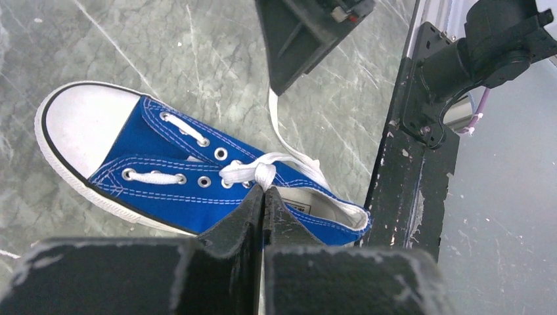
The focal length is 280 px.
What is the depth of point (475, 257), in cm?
37.3
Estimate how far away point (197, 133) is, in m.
0.207
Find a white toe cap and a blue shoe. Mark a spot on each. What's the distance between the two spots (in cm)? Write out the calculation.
White toe cap: pixel (89, 107), depth ≈ 19.1 cm
Blue shoe: pixel (165, 172), depth ≈ 20.3 cm
Gap in the image plane ≈ 6.5 cm
Depth gap = 20.3 - 19.1 = 1.2 cm
Straight-line distance = sqrt(gap in the image plane^2 + depth gap^2) = sqrt(6.5^2 + 1.2^2) = 6.6 cm
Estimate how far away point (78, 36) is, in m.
0.236
